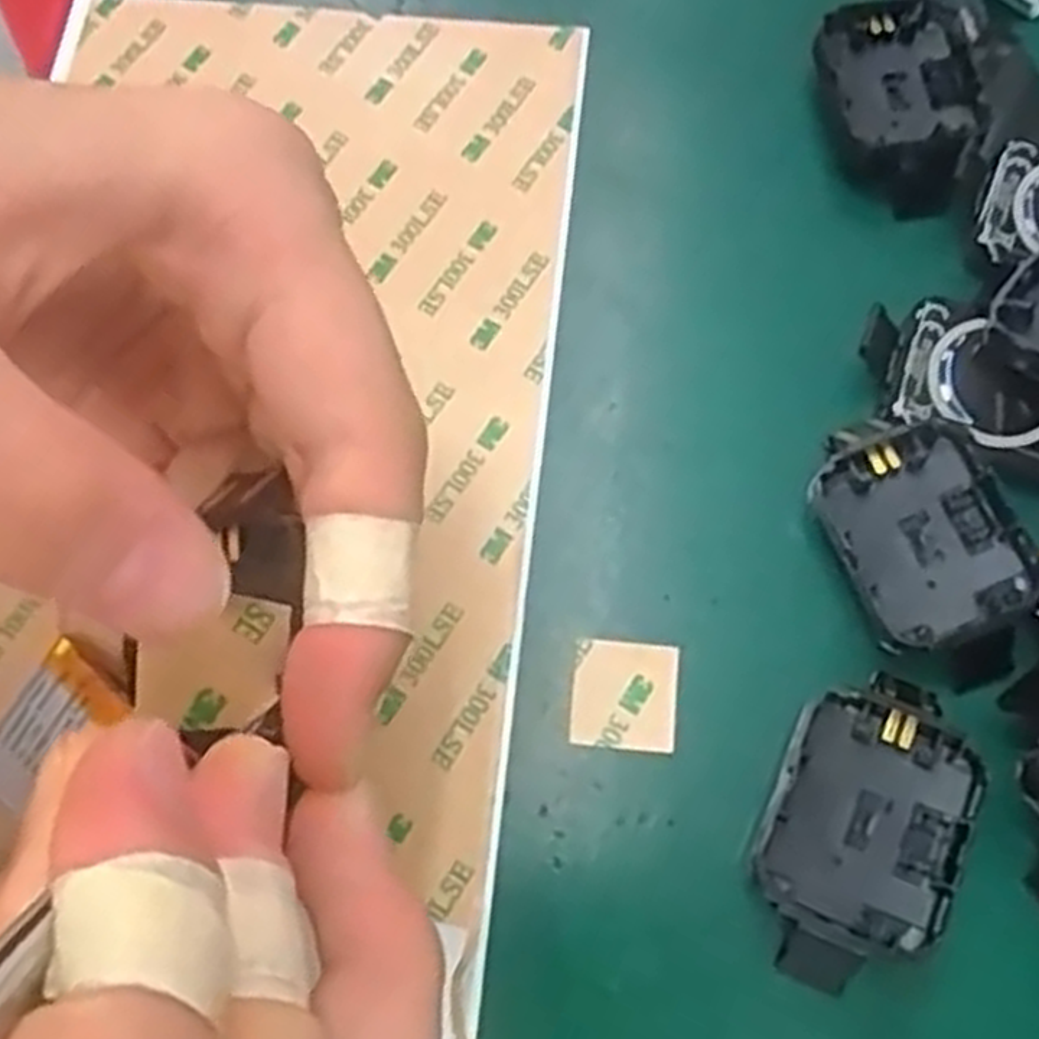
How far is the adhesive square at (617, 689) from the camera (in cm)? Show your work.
Edges: (623, 641), (623, 751)
Real span ≈ 2.1 cm
Span in pixels = 751 − 641 = 110 px
Focal length ≈ 1160 px
Distance = focal length × real span / span in pixels = 1160 × 2.1 / 110 = 22.1 cm
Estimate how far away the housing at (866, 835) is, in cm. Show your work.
Edges: (919, 688), (811, 987)
Real span ≈ 5.6 cm
Span in pixels = √((919 − 811)² + (987 − 688)²) = 318 px
Distance = focal length × real span / span in pixels = 1160 × 5.6 / 318 = 20.4 cm
